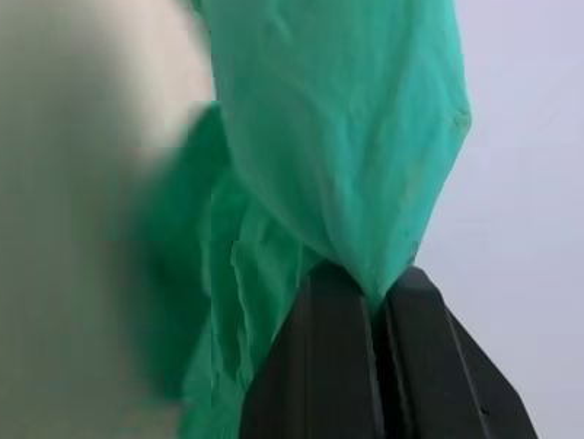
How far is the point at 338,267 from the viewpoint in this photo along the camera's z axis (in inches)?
3.24

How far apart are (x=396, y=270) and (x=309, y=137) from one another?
0.02m

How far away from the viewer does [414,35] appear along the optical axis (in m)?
0.08

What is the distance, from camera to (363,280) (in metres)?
0.08

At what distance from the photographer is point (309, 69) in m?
0.08

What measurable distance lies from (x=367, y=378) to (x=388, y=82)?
0.04 m

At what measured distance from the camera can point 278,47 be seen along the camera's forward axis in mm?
84

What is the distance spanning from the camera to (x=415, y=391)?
0.06m

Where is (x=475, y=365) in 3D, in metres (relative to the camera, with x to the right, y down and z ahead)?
(0.022, 0.018, 0.069)

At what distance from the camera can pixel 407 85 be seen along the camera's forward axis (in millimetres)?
79

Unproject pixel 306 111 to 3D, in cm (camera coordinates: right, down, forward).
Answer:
(0.2, -1.5, 8.1)

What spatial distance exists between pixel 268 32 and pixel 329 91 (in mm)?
14

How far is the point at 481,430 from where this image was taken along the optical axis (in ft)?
0.20

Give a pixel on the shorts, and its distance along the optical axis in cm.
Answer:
(334, 88), 8.0 cm
